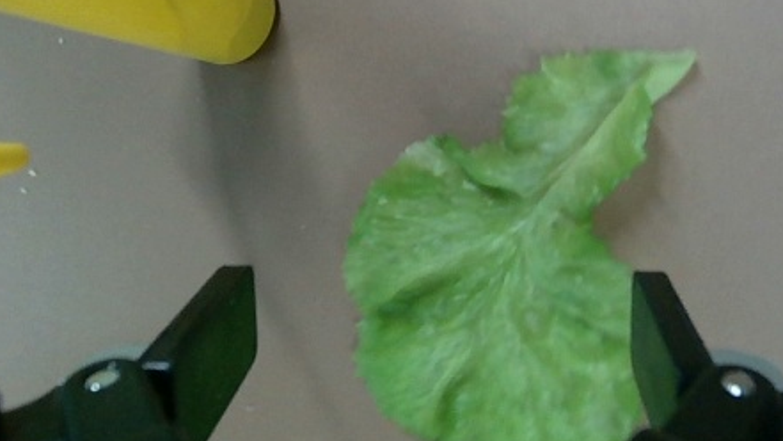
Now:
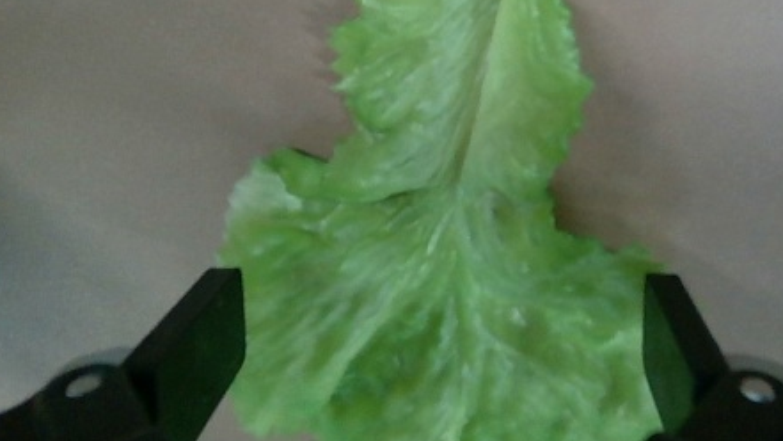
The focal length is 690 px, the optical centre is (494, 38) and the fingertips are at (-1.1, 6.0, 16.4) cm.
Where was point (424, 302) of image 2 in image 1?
[481, 270]
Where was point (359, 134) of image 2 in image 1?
[499, 145]
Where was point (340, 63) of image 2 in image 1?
[511, 98]
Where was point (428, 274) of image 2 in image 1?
[494, 250]
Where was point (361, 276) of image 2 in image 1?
[455, 225]
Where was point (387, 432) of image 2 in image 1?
[413, 343]
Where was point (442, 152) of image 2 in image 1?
[541, 177]
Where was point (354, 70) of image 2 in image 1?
[516, 106]
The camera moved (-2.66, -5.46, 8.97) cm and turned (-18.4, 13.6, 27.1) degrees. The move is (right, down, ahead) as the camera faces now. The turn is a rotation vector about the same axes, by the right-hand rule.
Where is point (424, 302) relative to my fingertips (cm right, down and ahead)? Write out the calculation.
Same point in image 1: (481, 270)
Lens distortion: small
Corrected for the turn = (481, 270) rotated by (18.4, -13.6, -27.1) degrees = (377, 68)
Disparity in y = 68 − 302 = -234 px
Pixels from centre = 68 − 38 = 30 px
Depth = (focal length × move down − pixels from centre × move ahead) ÷ disparity = (690 × (-5.46) − 30 × 8.97) ÷ (-234) = (-3767.4 − 269.1) ÷ (-234) = -4036.5 ÷ (-234) = 17.2 cm
Right of the camera = (x − centre x) × depth ÷ focal length = (424 − 494) × 17.2 ÷ 690 = -1.7 cm
Down from the camera = (y − centre y) × depth ÷ focal length = (302 − 38) × 17.2 ÷ 690 = 6.6 cm
Offset = (right, down, depth) − fingertips = (-1.7, 6.6, 17.2) − (-1.1, 6.0, 16.4) = (-0.6, 0.6, 0.8) cm
Between the fingers? maybe
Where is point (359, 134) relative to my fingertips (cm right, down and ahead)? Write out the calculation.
Same point in image 1: (499, 145)
Lens distortion: small
Corrected for the turn = (499, 145) rotated by (18.4, -13.6, -27.1) degrees = (334, -46)
Disparity in y = -46 − 134 = -180 px
Pixels from centre = -46 − 38 = -84 px
Depth = (focal length × move down − pixels from centre × move ahead) ÷ disparity = (690 × (-5.46) − (-84) × 8.97) ÷ (-180) = (-3767.4 − (-753.48)) ÷ (-180) = -3013.92 ÷ (-180) = 16.7 cm
Right of the camera = (x − centre x) × depth ÷ focal length = (359 − 494) × 16.7 ÷ 690 = -3.3 cm
Down from the camera = (y − centre y) × depth ÷ focal length = (134 − 38) × 16.7 ÷ 690 = 2.3 cm
Offset = (right, down, depth) − fingertips = (-3.3, 2.3, 16.7) − (-1.1, 6.0, 16.4) = (-2.2, -3.7, 0.3) cm
Between the fingers? no
